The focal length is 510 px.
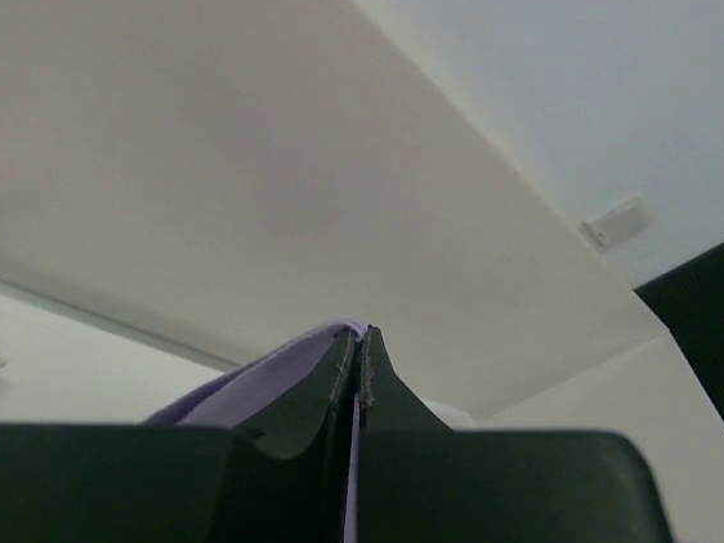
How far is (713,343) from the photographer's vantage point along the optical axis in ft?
4.738

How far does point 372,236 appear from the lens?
65.2cm

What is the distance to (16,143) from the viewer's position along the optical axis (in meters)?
0.507

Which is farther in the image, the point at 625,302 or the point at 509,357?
the point at 509,357

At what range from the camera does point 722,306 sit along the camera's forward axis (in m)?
1.359

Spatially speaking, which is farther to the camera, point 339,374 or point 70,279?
point 70,279

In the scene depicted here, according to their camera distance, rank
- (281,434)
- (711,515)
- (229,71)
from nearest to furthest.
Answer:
(281,434) < (229,71) < (711,515)

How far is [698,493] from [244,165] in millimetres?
881

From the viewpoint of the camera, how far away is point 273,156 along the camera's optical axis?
0.546 m

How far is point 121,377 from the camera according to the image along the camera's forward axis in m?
0.692

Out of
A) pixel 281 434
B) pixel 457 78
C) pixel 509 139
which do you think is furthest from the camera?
pixel 509 139

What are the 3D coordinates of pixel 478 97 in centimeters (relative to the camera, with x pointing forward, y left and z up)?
(54.8, -12.7, 18.9)

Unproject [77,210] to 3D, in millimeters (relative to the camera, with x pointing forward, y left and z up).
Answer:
(578, 319, 68)

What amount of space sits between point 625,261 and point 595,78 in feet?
1.201

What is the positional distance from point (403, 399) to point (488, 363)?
0.886 metres

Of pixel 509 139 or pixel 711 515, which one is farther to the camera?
pixel 711 515

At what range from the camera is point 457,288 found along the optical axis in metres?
0.751

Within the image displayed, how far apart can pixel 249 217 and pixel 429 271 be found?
0.262 m

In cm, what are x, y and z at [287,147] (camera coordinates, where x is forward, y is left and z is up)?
(53.9, 7.8, 13.1)

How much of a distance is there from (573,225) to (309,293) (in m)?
0.395

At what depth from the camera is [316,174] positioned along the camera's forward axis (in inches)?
22.40

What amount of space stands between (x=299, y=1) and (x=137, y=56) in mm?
152

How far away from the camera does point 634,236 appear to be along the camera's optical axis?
0.762 metres
